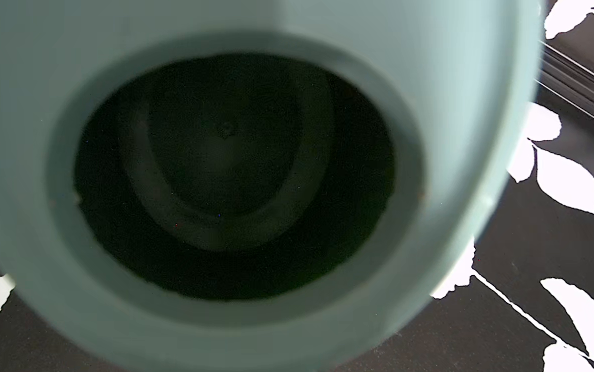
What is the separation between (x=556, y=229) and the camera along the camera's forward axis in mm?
489

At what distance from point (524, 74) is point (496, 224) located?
46.4 centimetres

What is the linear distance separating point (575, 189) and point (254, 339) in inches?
23.18

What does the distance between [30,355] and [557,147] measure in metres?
0.678

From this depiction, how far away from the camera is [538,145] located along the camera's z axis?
0.523m

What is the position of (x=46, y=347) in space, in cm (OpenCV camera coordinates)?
(-24.2, 14.6, 29.3)

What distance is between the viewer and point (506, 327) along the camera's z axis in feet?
1.408

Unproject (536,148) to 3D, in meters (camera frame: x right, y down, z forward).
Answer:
(0.314, -0.050, 0.520)

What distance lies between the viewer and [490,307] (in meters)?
0.431

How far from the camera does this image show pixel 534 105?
0.544m

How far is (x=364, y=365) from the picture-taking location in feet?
1.223

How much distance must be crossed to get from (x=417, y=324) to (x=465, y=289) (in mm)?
73

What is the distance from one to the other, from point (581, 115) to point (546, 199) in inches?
6.10

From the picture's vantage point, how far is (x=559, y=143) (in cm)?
53.4

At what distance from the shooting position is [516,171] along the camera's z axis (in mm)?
499

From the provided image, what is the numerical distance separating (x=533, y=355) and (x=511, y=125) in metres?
0.467

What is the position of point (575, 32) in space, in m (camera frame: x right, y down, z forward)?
(0.365, -0.196, 0.519)

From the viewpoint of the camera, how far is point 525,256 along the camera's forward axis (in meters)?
0.464
